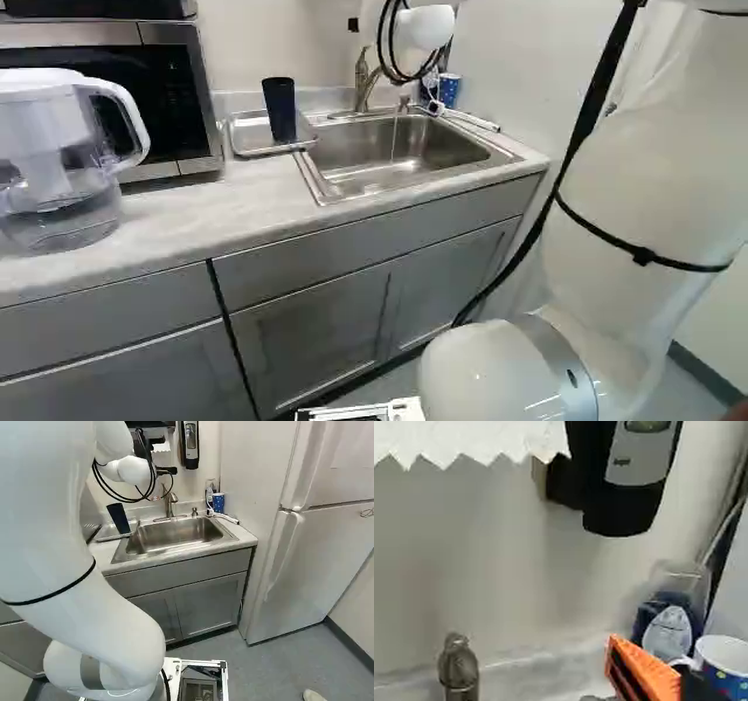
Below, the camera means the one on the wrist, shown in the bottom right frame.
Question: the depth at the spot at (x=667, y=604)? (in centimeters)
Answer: approx. 55 cm

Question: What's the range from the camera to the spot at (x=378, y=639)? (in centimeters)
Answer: approx. 40 cm

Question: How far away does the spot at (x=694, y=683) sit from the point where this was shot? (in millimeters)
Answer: approx. 146 mm

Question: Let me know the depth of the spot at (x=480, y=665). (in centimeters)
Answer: approx. 49 cm

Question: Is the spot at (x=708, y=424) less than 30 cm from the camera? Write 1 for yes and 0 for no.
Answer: 0

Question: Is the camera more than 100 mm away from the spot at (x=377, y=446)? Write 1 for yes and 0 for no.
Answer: 1

